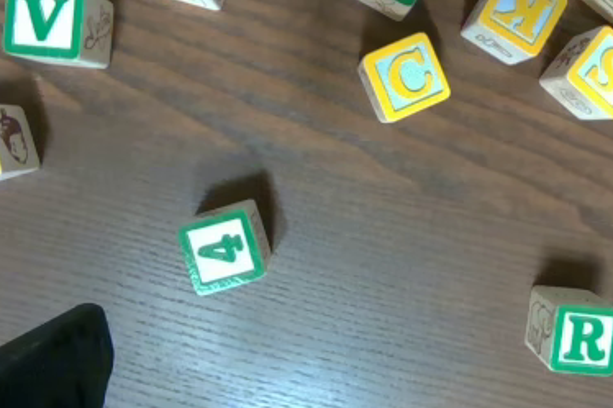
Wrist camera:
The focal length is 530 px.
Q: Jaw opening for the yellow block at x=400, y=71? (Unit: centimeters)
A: 3 centimeters.
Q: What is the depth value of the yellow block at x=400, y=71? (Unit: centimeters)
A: 22 centimeters.
